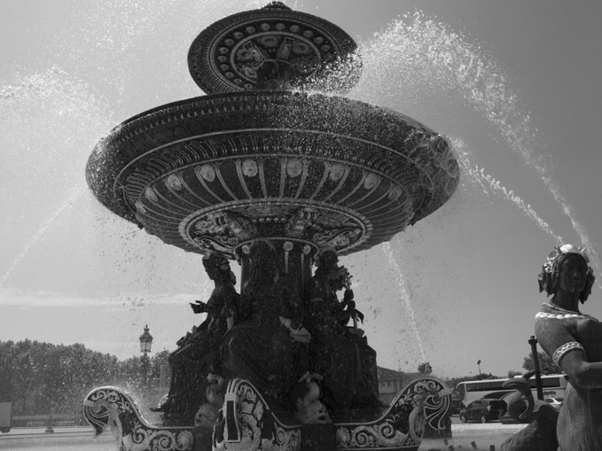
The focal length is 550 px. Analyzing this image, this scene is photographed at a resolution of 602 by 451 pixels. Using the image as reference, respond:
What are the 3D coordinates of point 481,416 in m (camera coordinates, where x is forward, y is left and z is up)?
(24.98, -8.29, -8.73)

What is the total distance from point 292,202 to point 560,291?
5.05 meters

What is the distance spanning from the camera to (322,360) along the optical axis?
726cm

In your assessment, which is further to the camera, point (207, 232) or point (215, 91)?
point (215, 91)

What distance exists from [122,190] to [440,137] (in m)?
4.59

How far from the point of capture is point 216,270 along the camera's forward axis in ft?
25.4

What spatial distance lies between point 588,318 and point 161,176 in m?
5.87

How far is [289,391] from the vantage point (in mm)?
6923

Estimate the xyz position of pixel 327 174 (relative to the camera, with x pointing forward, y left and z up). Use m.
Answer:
(7.19, -0.35, 0.66)

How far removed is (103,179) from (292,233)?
2.83 meters

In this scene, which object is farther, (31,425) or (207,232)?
(31,425)

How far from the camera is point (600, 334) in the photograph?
2621mm

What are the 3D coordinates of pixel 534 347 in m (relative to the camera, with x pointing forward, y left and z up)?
(13.74, -5.89, -3.08)

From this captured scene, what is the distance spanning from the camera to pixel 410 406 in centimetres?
672

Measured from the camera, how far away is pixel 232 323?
24.6 ft

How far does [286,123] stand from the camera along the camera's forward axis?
658cm

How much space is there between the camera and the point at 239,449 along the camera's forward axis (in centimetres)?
565

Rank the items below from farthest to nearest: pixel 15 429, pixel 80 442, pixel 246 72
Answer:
1. pixel 15 429
2. pixel 80 442
3. pixel 246 72

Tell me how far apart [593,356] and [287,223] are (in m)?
5.69

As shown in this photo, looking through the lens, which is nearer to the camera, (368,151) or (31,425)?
(368,151)

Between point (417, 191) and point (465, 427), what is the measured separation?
12.9 metres

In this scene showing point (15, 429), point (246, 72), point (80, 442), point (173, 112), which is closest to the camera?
point (173, 112)

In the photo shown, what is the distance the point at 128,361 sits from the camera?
41.3 m
